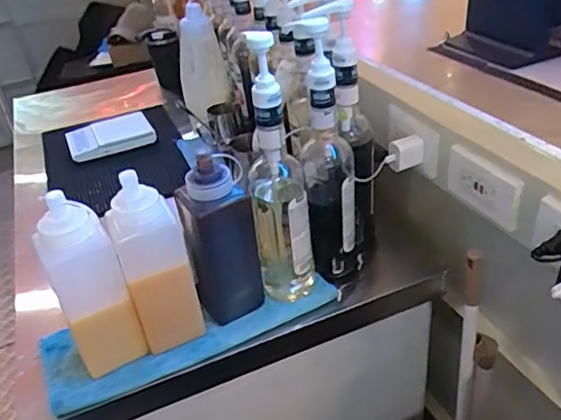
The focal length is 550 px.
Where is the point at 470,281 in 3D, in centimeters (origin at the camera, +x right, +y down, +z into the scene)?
(23.4, 8.8, 67.1)

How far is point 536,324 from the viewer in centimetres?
75.4

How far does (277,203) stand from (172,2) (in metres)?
0.98

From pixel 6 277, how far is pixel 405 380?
6.042ft

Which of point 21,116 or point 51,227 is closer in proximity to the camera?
point 51,227

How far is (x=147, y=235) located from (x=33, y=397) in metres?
1.34

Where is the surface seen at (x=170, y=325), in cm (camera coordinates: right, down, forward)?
(-14.2, 15.0, 72.2)

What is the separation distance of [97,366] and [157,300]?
116 mm

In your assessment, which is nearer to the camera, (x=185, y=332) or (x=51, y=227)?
(x=51, y=227)

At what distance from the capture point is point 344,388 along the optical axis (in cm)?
86.1

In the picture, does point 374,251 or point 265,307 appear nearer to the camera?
point 265,307

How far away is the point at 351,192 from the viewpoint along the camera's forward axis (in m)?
0.75

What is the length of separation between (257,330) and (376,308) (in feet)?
0.56

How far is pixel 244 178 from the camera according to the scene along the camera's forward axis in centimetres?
69.9

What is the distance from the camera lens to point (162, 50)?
1396 millimetres

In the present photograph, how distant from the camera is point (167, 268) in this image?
0.68 metres

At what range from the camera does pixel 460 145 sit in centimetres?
71.0

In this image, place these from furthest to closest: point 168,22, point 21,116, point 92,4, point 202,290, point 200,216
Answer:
point 92,4
point 21,116
point 168,22
point 202,290
point 200,216

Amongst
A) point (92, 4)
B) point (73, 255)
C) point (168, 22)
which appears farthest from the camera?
point (92, 4)

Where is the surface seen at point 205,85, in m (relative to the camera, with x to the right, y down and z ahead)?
(-0.172, -0.289, 1.282)

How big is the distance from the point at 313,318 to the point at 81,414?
31.5cm

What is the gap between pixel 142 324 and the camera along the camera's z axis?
2.323ft

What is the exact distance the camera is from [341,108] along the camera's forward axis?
745 millimetres
